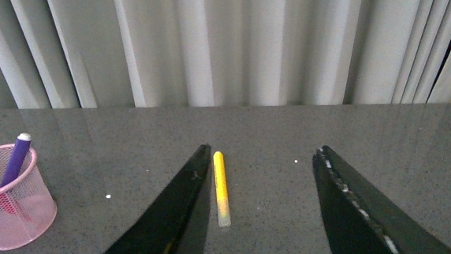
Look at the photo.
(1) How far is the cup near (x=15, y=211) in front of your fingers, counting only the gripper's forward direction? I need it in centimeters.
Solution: 16.5 centimeters.
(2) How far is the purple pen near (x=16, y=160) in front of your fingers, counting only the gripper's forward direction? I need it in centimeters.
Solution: 21.2 centimeters.
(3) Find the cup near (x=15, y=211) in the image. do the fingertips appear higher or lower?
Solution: Higher.
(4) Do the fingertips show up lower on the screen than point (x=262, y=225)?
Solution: No.
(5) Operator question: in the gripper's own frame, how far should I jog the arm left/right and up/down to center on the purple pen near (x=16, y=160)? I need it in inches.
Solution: Left by 11.0 inches, then down by 8.2 inches.
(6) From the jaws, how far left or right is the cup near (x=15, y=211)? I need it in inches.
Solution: Left by 10.4 inches.
